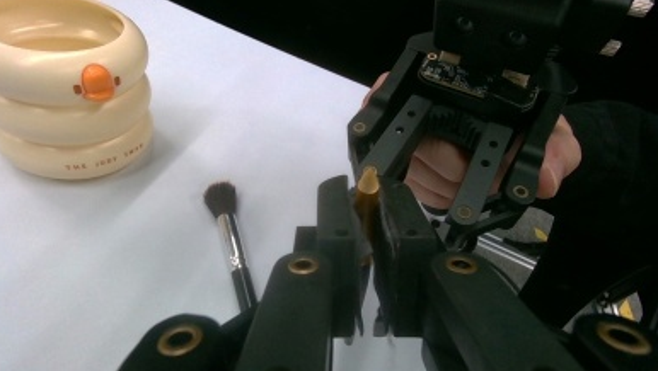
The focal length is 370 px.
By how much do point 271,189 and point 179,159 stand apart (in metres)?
0.081

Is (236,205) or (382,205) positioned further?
(236,205)

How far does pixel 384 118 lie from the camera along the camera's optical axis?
162mm

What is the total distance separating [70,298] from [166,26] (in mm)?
356

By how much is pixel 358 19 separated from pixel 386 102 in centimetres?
74.1

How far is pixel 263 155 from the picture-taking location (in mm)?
336

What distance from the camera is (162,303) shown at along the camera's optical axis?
222 mm

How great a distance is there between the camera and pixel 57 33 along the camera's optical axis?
0.819ft

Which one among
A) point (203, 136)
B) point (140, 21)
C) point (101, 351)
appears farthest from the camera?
point (140, 21)

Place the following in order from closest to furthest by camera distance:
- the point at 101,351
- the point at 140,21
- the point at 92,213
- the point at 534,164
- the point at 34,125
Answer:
1. the point at 534,164
2. the point at 101,351
3. the point at 34,125
4. the point at 92,213
5. the point at 140,21

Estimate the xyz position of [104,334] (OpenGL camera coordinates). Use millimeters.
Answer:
(-124, -83, -202)

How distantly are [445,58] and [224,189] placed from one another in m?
0.180

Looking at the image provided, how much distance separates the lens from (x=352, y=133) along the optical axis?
157mm

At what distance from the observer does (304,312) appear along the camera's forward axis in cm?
6.0

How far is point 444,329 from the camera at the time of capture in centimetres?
6.9

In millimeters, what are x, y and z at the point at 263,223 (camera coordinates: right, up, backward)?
(-51, -30, -284)

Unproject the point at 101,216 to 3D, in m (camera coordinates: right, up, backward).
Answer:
(-0.156, -0.022, -0.250)

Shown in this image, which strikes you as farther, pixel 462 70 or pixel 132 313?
pixel 132 313

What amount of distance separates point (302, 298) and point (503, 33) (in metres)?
0.123

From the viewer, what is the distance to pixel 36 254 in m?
0.220

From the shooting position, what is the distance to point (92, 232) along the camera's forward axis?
24.0 centimetres

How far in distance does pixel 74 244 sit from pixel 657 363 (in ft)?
0.902

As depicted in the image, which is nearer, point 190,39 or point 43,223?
point 43,223
